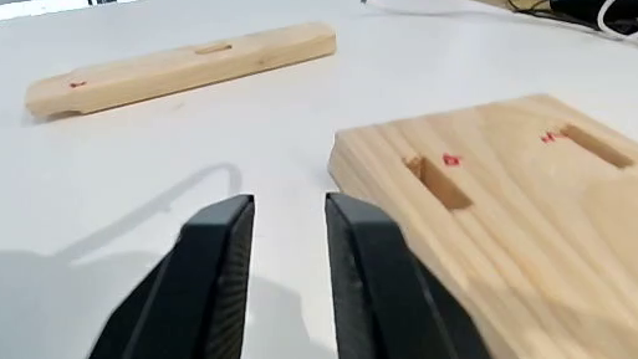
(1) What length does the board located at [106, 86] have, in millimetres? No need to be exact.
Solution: Around 245 mm
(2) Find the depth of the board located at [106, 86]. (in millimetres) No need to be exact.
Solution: Around 263 mm
